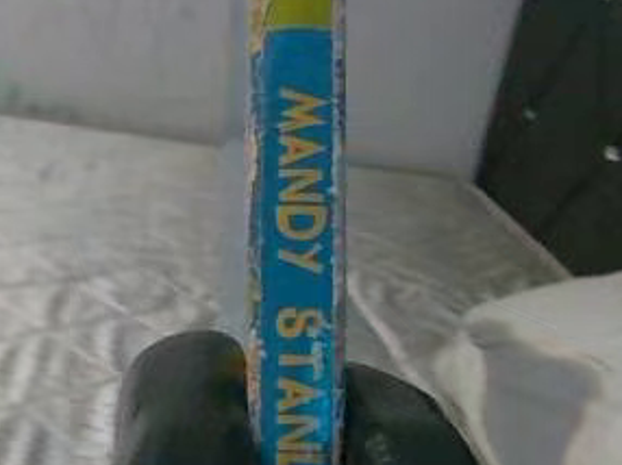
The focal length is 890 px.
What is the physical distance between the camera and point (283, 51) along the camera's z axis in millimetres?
87

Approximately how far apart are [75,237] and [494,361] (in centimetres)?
50.2

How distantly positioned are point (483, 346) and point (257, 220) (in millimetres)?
675

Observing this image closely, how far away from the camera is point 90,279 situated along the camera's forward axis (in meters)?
0.883

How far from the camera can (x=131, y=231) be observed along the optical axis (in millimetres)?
1039

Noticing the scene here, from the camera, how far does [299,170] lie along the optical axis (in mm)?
82

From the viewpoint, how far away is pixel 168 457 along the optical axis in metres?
0.069

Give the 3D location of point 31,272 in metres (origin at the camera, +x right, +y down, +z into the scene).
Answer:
(-0.282, 0.040, 0.870)

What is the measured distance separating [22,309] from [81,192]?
0.380 m

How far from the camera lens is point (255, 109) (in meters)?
0.087

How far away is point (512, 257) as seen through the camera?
123.2 centimetres

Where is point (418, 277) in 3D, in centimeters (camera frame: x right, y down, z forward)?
(12.8, 5.6, 109.2)

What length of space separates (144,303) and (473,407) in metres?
0.335

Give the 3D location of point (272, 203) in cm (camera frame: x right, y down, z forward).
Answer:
(-0.4, -0.3, 8.1)

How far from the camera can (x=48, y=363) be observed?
0.704m

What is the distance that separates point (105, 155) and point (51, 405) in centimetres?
73.0

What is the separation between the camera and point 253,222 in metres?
0.081
